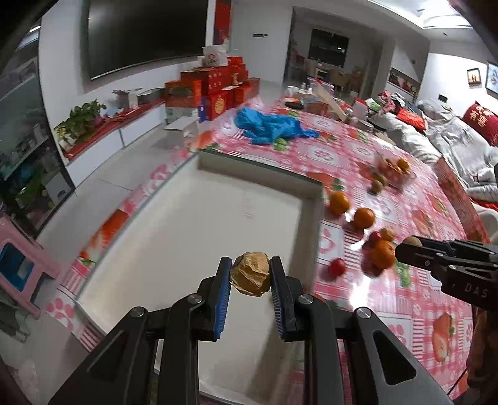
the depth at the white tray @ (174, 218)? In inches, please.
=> 9.5 in
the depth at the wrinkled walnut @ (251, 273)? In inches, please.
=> 4.0 in
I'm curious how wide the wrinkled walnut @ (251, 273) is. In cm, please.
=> 2.3 cm
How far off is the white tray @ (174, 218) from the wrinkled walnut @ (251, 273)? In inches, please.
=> 6.9 in
